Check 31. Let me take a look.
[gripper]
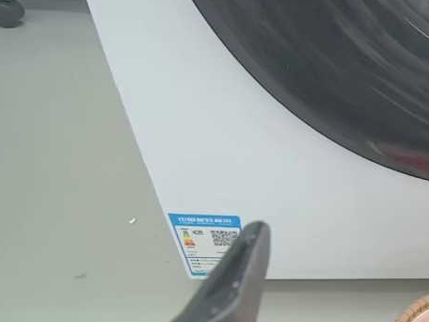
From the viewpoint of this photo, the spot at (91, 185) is 71.2 centimeters away.
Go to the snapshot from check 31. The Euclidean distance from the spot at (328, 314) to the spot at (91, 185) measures 38.4 centimeters.
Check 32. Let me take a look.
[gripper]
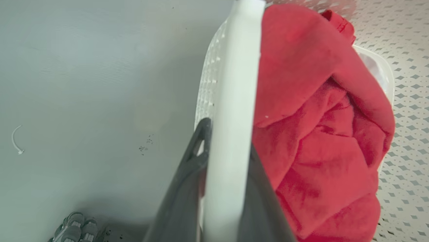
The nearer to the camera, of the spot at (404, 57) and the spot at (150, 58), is the spot at (404, 57).
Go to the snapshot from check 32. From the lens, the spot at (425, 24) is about 17.5 centimeters away.
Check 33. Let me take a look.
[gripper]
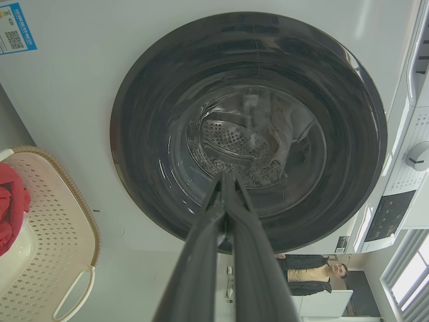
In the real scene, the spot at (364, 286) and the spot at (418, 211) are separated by 369.0 centimeters, point to point.
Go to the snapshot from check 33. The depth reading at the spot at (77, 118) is 40.4 centimeters.
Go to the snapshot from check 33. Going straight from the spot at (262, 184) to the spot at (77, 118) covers 38.8 centimeters.
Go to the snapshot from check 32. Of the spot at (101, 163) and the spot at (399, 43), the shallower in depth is the spot at (399, 43).
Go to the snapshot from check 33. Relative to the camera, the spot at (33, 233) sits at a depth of 45.0 centimeters.
